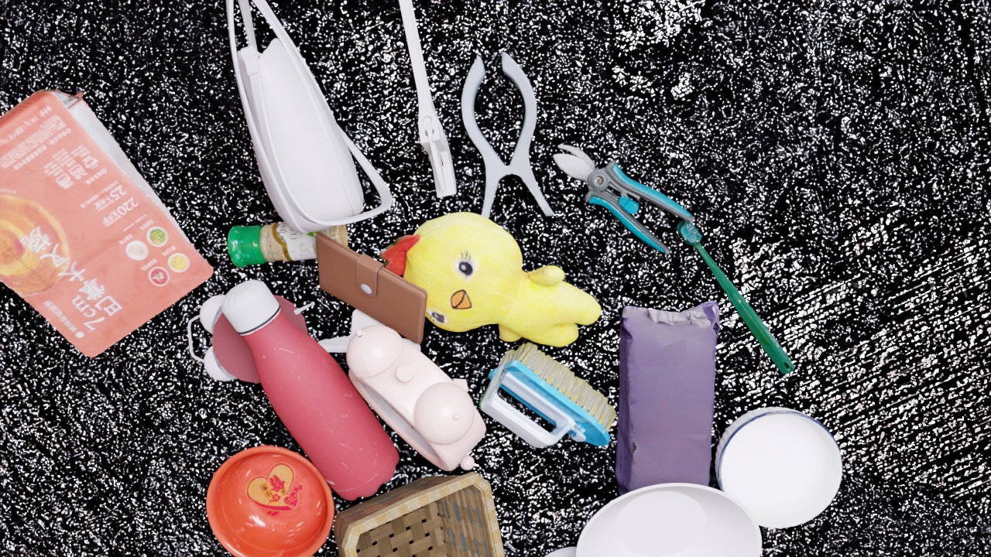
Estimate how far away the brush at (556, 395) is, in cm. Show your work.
Edge pixels: (498, 365), (608, 444)
Physical size across the line of sight ≈ 13.2 cm
Size in pixels = sqrt((608 - 498)^2 + (444 - 365)^2) = 135 px
Focal length ≈ 710 px
Distance = focal length * physical size / size in pixels = 710 * 13.2 / 135 = 69.4 cm
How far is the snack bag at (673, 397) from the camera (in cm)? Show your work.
Edge pixels: (670, 311), (665, 483)
Physical size across the line of sight ≈ 17.1 cm
Size in pixels = sqrt((670 - 665)^2 + (483 - 311)^2) = 172 px
Distance = focal length * physical size / size in pixels = 710 * 17.1 / 172 = 70.6 cm
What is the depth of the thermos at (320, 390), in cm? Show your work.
Edge pixels: (233, 287), (376, 491)
Physical size across the line of sight ≈ 23.6 cm
Size in pixels = sqrt((376 - 233)^2 + (491 - 287)^2) = 249 px
Distance = focal length * physical size / size in pixels = 710 * 23.6 / 249 = 67.3 cm
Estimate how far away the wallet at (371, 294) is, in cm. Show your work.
Edge pixels: (317, 256), (425, 318)
Physical size across the line of sight ≈ 11.9 cm
Size in pixels = sqrt((425 - 317)^2 + (318 - 256)^2) = 125 px
Distance = focal length * physical size / size in pixels = 710 * 11.9 / 125 = 67.6 cm
